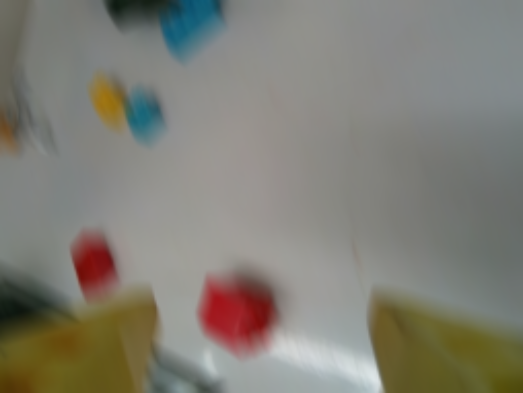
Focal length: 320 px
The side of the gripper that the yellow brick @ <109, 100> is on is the left.
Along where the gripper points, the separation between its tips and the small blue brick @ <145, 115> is 26 cm.
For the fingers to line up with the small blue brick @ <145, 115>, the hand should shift 12 cm to the left.
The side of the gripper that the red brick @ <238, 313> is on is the left.
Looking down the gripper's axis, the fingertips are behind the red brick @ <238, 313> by 9 cm.
